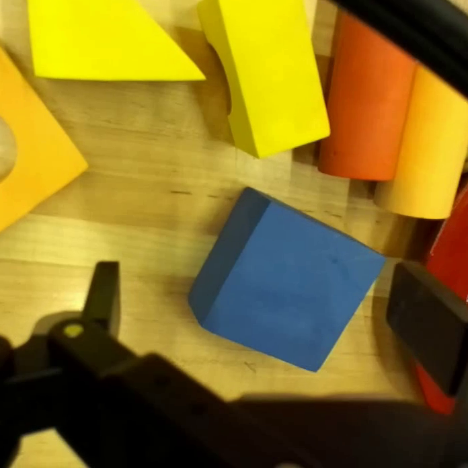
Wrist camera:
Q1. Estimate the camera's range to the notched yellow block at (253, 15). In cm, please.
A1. 21.6 centimeters.

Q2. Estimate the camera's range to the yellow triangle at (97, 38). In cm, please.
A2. 20.9 centimeters.

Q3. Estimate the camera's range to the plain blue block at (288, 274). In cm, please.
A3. 25.5 centimeters.

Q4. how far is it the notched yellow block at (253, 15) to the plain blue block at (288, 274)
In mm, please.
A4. ~126 millimeters

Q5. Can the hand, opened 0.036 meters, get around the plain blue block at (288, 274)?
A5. No

